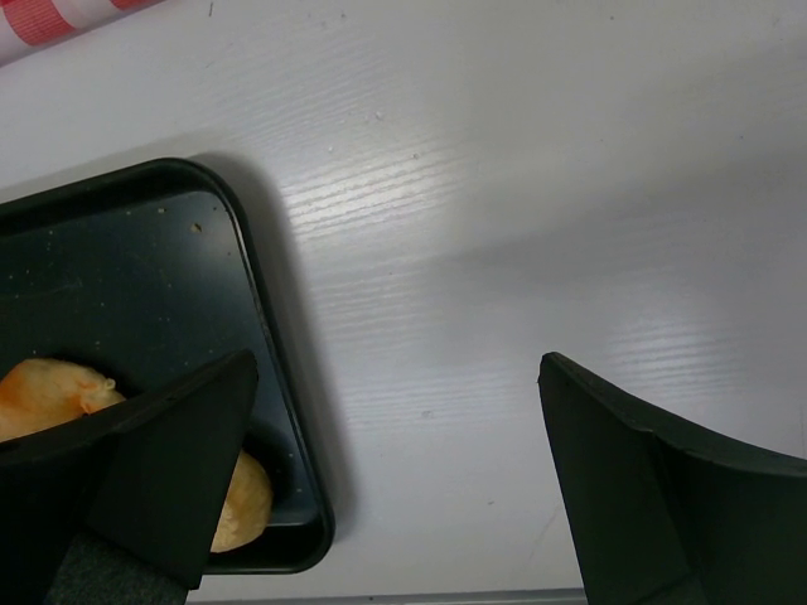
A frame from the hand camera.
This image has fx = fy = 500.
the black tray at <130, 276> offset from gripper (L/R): 159 mm to the left
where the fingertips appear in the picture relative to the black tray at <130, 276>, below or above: below
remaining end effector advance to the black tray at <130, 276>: 109 mm
